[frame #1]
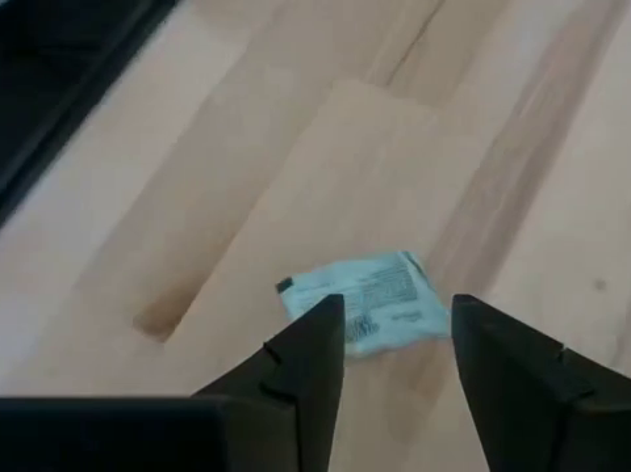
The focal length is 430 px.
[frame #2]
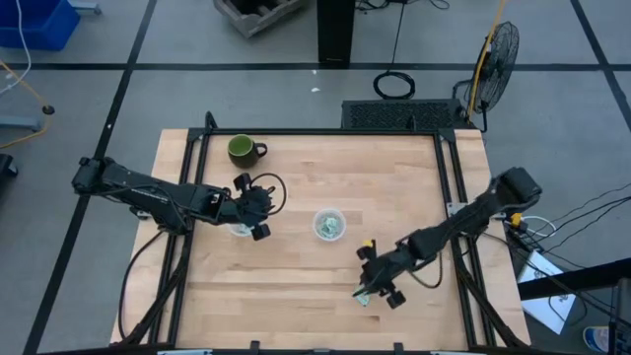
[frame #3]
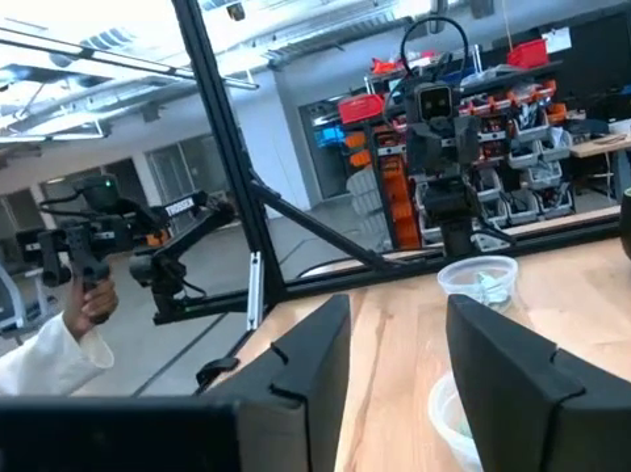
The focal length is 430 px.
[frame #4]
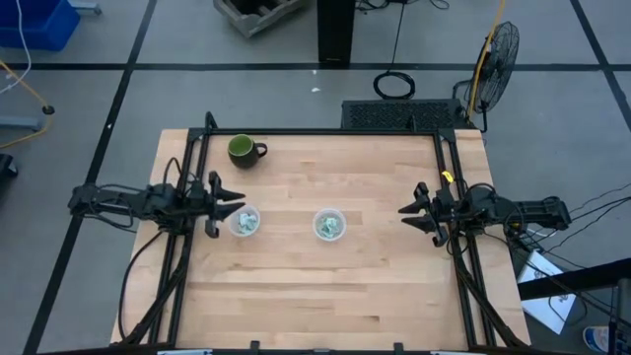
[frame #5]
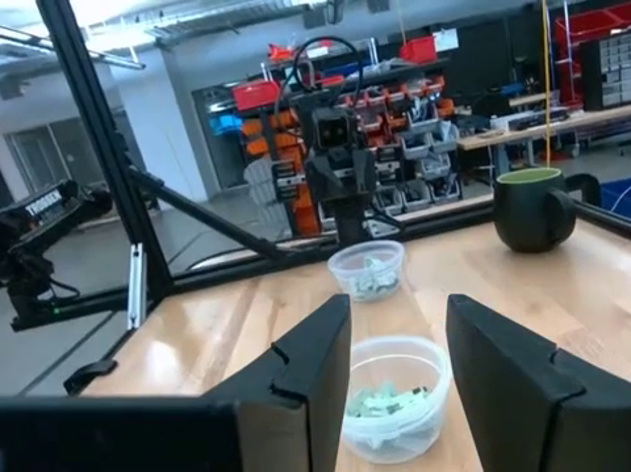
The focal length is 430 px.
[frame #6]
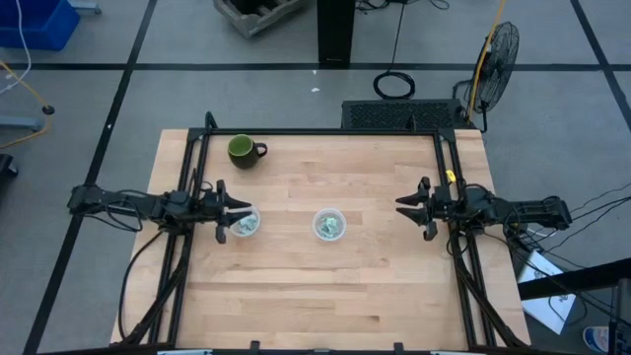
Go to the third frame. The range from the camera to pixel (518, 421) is 2.6 in.
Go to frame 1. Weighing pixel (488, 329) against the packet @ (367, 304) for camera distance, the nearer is pixel (488, 329).
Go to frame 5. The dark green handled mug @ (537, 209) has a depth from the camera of 21.0 in.
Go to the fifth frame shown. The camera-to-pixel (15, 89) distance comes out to 191.6 in.
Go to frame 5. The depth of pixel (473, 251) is 24.9 in.
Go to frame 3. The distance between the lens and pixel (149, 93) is 205.5 in.
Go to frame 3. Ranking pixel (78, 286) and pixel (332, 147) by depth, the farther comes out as pixel (332, 147).
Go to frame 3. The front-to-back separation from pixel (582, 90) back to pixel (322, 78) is 49.7 in.
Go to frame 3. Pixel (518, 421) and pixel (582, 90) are 194.8 in apart.
